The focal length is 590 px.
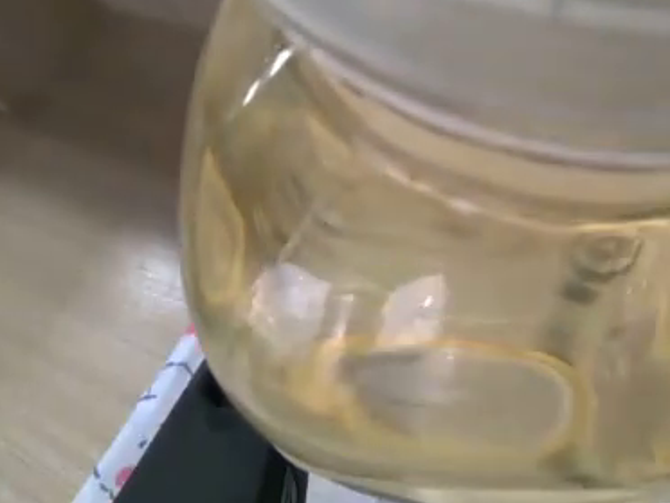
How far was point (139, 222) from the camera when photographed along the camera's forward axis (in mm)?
487

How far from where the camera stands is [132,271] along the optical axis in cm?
46.3

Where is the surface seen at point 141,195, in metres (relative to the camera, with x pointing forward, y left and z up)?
(0.503, 0.153, 0.045)

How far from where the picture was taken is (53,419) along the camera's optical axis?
1.358ft

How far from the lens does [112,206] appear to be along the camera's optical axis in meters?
0.506

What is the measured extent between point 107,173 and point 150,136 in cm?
4.8

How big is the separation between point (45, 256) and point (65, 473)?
0.591 ft

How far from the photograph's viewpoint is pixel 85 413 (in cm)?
40.9

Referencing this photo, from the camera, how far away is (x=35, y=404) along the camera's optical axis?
0.424 m

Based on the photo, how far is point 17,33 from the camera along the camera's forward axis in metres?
0.567

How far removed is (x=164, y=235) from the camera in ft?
1.549

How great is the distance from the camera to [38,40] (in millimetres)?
582

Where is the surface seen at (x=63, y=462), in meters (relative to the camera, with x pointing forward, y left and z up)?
(0.395, 0.167, -0.132)

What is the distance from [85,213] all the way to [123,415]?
187 millimetres

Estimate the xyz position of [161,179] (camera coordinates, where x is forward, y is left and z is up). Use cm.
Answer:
(50.7, 13.8, 5.8)
